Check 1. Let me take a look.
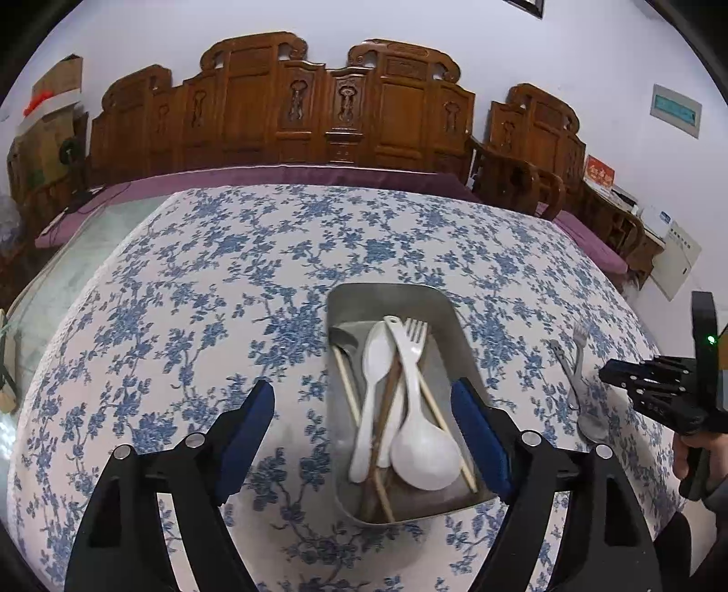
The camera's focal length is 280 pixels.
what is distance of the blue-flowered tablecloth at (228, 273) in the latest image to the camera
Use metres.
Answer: 0.338
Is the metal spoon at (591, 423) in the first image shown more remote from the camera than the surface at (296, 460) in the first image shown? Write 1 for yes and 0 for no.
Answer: 1
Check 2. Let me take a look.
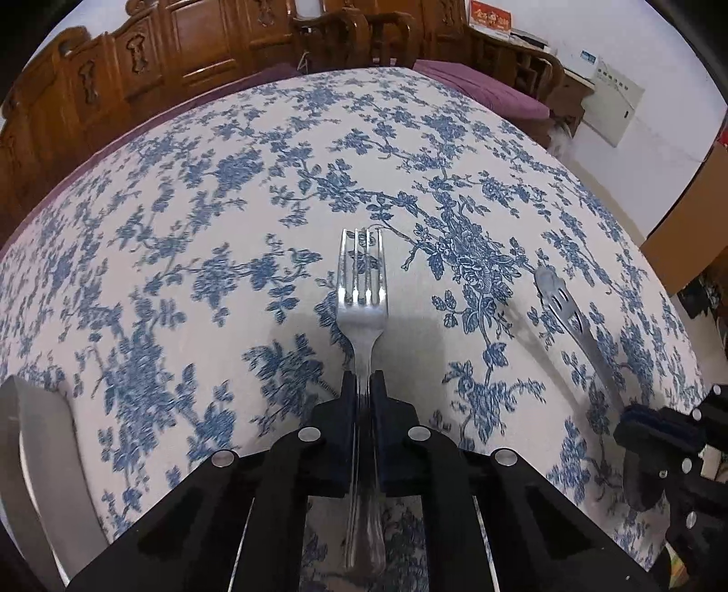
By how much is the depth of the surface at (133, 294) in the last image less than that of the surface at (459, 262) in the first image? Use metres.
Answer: 0.273
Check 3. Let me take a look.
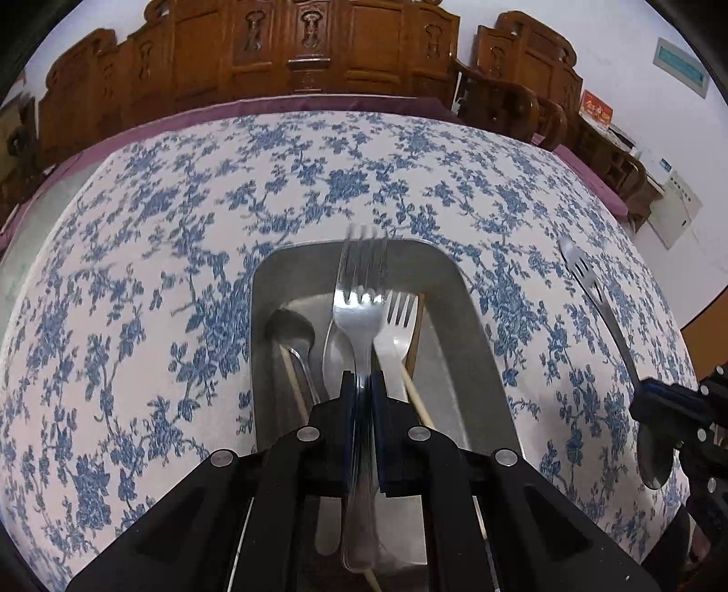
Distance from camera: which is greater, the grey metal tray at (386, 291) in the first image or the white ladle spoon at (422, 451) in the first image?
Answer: grey metal tray
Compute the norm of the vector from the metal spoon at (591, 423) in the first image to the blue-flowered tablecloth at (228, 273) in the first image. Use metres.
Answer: 0.494
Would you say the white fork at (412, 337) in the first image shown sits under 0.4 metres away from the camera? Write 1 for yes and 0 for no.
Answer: 1
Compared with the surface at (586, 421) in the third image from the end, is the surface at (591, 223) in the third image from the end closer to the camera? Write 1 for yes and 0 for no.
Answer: 0
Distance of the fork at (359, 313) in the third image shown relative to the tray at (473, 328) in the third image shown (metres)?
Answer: 0.068
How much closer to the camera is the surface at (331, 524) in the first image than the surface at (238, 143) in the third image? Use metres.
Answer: 0.174
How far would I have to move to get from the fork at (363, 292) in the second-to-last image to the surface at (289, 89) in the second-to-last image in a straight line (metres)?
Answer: 0.387
